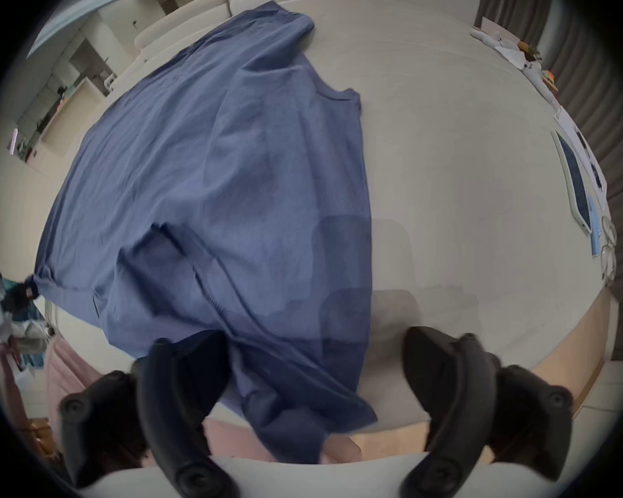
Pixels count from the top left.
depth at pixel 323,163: 0.096m.
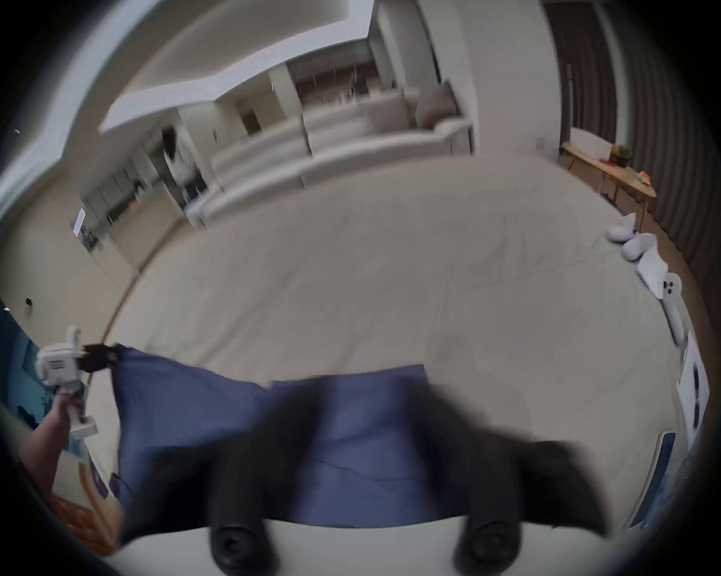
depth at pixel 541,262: 0.260m.
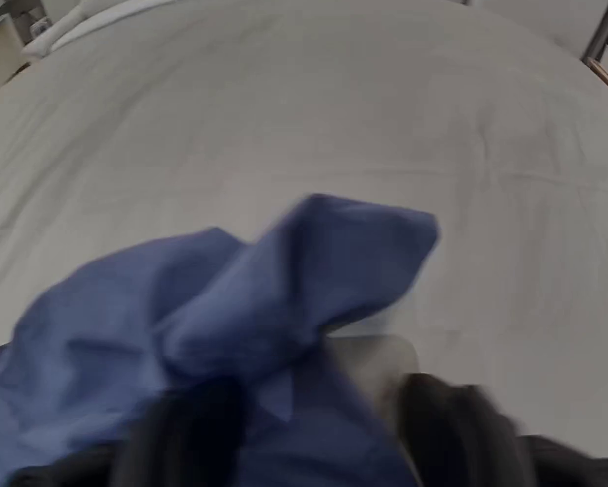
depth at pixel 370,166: 0.143m.
